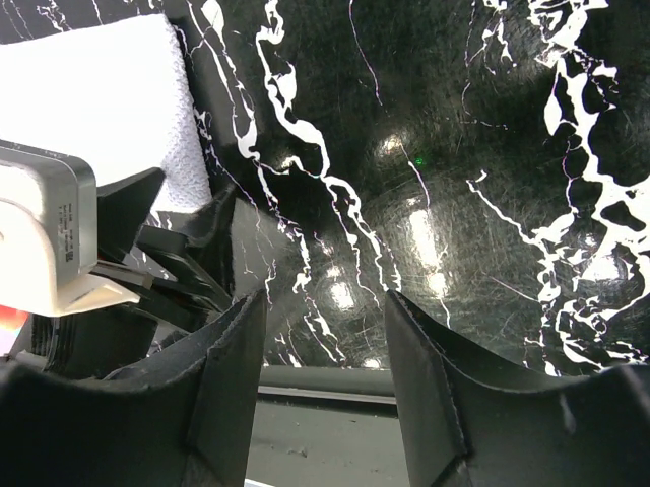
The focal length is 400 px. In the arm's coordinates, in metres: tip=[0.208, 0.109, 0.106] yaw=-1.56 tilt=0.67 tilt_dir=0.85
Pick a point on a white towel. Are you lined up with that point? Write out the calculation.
White towel: pixel (100, 95)
Going straight down, the gripper lands at: (412, 218)
Offset right in the image ≈ -0.228 m
Offset up in the image ≈ 0.059 m
Image right, in the arm's axes = (cos(yaw), sin(yaw)) = (cos(-1.56), sin(-1.56)) = (0.011, -1.000)
Image up, in the arm's axes = (-sin(yaw), cos(yaw)) = (1.000, 0.011)
Move = offset right × image right + offset up × image up = -0.228 × (0.011, -1.000) + 0.059 × (1.000, 0.011) = (0.056, 0.229) m
Target = tip + move = (0.208, 0.109) + (0.056, 0.229) = (0.264, 0.338) m
Length of the move = √(0.056² + 0.229²) = 0.236 m
Lined up (within 0.02 m)? 0.236 ≥ 0.02, so no
